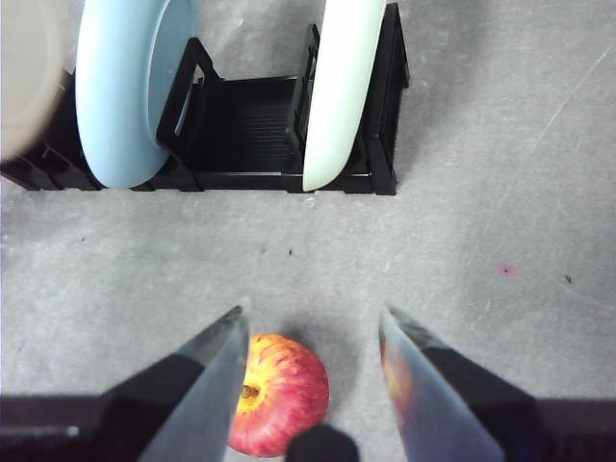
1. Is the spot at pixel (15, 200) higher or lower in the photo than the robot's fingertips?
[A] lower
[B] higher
B
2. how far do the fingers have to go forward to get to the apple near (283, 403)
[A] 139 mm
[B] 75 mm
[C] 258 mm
B
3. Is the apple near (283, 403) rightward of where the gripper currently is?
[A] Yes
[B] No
B
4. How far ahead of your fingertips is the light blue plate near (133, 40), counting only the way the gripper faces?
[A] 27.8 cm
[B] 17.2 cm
B
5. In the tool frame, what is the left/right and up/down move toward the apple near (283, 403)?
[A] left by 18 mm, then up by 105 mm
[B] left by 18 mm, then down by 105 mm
B
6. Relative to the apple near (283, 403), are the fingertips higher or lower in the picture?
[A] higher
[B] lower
A
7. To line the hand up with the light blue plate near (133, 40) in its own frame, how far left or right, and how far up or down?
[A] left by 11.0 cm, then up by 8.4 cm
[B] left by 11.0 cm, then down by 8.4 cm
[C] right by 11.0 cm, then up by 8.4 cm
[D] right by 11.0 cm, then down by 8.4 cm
A
